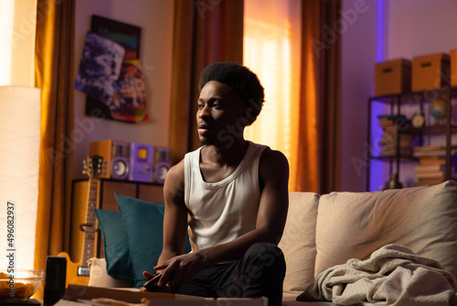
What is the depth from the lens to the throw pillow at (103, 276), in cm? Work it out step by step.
Edges: (88, 282), (133, 284)
Physical size across the view: about 19.7 cm
Size in pixels = sqrt((133 - 88)^2 + (284 - 282)^2) = 45 px
Focal length: about 610 px
Distance from the camera = focal length * physical size / size in pixels = 610 * 19.7 / 45 = 267.0 cm
